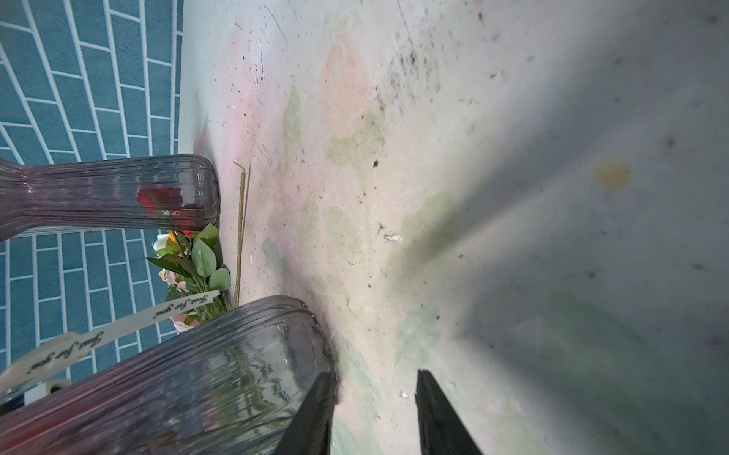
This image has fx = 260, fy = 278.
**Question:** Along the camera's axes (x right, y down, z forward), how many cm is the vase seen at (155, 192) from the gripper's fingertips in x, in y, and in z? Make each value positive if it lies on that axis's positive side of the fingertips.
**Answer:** (-27.5, -10.5, 23.4)

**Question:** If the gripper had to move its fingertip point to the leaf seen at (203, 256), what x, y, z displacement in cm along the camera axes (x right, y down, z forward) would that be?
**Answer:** (-24.9, -2.3, 28.9)

